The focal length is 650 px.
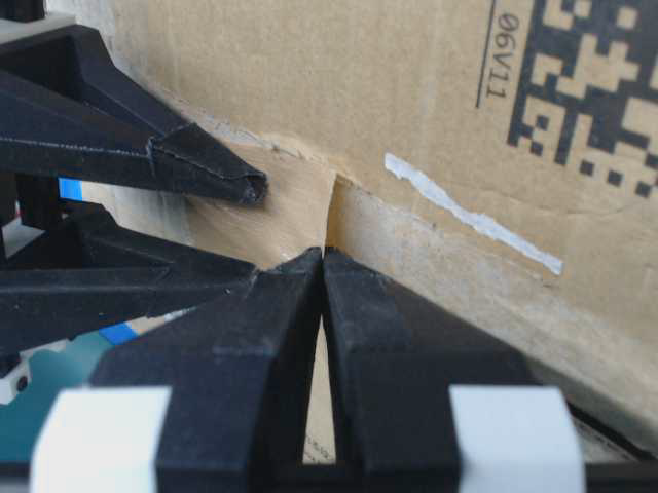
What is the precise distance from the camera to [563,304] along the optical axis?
0.335 ft

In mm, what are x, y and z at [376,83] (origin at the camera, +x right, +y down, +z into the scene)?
(11, -28, 116)

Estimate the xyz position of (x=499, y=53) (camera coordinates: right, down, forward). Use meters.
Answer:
(0.027, -0.028, 0.096)

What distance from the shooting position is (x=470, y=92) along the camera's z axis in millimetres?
103

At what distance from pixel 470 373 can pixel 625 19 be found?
4.9 centimetres

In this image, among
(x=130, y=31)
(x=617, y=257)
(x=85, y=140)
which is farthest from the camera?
(x=130, y=31)

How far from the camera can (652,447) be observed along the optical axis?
99 mm

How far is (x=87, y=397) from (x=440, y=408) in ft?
0.12

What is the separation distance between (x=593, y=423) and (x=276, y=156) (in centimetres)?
8.4

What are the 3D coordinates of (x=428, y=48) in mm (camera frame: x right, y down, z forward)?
(18, -31, 106)

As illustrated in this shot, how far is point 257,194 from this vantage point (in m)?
0.15

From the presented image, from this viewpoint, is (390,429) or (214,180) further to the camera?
(214,180)

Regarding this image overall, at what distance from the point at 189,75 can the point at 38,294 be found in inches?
2.56

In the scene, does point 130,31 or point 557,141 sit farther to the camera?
point 130,31

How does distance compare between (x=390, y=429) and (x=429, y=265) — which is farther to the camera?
(x=429, y=265)

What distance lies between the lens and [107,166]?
13.5 centimetres

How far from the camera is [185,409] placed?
64 mm

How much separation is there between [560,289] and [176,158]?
8.0 cm

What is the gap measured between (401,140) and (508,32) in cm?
2.8

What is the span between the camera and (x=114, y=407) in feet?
0.21

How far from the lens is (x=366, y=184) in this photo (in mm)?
127

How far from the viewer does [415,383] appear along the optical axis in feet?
0.23

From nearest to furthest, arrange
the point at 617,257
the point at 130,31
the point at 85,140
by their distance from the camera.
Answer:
the point at 617,257, the point at 85,140, the point at 130,31
